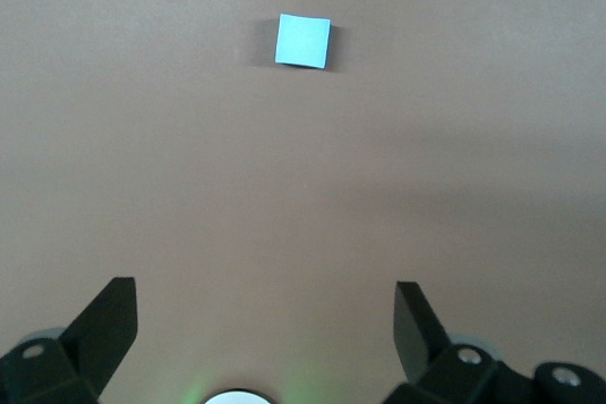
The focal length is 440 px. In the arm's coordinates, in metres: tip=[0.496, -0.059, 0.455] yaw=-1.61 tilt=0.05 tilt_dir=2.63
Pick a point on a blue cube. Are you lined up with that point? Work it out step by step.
Blue cube: at (303, 42)
Where the gripper would land: (294, 140)
Error right in the image ≈ 0.015 m
Error up in the image ≈ 0.130 m
Image right, in the arm's axes = (cos(yaw), sin(yaw)) = (cos(-1.61), sin(-1.61)) = (-0.039, -0.999)
Image up, in the arm's axes = (-sin(yaw), cos(yaw)) = (0.999, -0.039)
Move = error right · image right + error up · image up = 0.015 · (-0.039, -0.999) + 0.130 · (0.999, -0.039) = (0.129, -0.020) m
Target = tip + move = (0.496, -0.059) + (0.129, -0.020) = (0.625, -0.079) m
Length of the move = √(0.129² + (-0.020)²) = 0.131 m
Lined up (within 0.02 m)? 0.131 ≥ 0.02, so no
